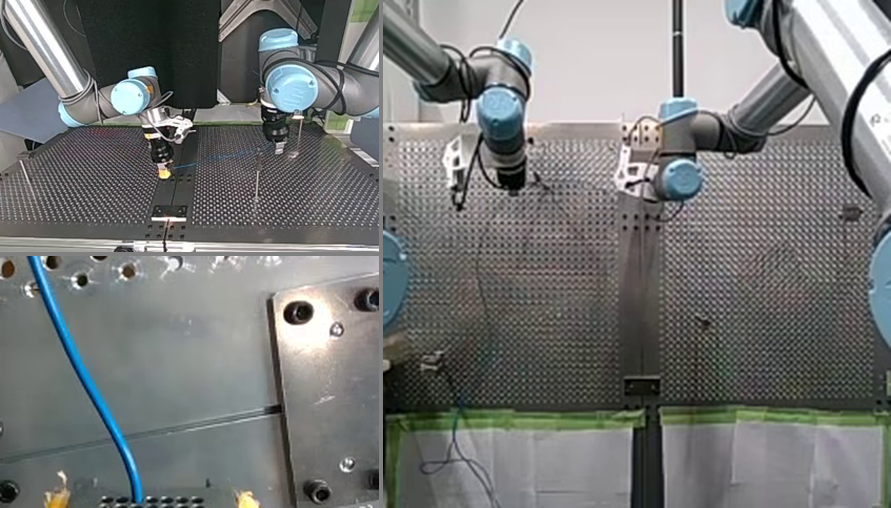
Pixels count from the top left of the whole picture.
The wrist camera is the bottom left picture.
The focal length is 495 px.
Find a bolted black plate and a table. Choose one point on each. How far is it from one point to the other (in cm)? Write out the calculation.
Bolted black plate: pixel (336, 388), depth ≈ 21.8 cm
Table: pixel (188, 382), depth ≈ 22.0 cm
Gap in the image plane ≈ 6.5 cm
Depth gap = 22.0 - 21.8 = 0.2 cm
Total distance = √(gap in the image plane² + depth gap²) = √(6.5² + 0.2²) = 6.5 cm
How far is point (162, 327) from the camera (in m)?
0.214
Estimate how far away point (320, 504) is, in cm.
22.6
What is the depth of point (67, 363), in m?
0.217
